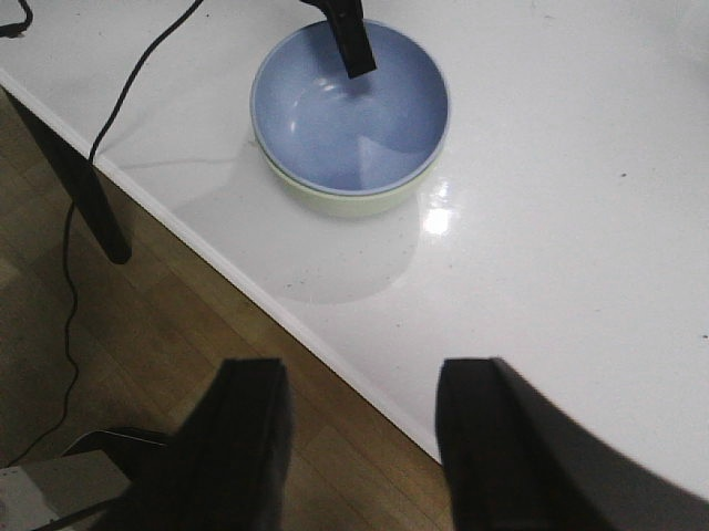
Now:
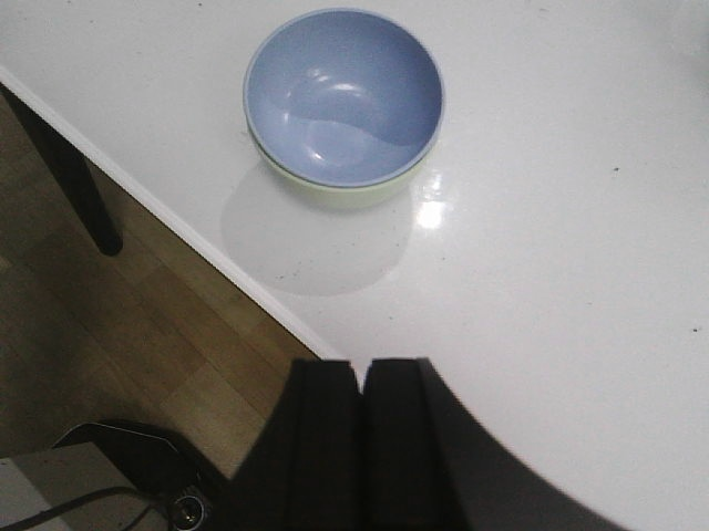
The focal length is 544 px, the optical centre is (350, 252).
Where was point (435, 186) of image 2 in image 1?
[442, 193]
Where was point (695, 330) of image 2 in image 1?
[705, 336]
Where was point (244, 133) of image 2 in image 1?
[251, 142]
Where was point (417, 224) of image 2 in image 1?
[424, 231]
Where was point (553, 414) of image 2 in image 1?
hidden
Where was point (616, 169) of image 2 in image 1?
[623, 175]
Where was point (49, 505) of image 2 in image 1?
[60, 514]
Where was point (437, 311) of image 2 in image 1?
[444, 318]
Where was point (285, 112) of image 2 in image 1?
[292, 121]
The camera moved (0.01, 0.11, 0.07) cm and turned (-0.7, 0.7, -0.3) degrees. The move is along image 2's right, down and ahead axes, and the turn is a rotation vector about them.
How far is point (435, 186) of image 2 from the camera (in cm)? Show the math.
Match in image 1: (442, 193)
Lens distortion: small
Without the rotation = (442, 193) rotated by (0.7, -0.7, 0.3) degrees = (436, 187)
Shift in x = 436 - 435 = 1 px, too small to triangulate
Estimated depth: about 42.5 cm
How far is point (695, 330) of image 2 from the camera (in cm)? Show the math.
Match in image 1: (705, 336)
Lens distortion: small
Without the rotation = (705, 336) rotated by (0.7, -0.7, 0.3) degrees = (695, 330)
Shift in x = 695 - 695 = 0 px, too small to triangulate
Estimated depth: about 37.8 cm
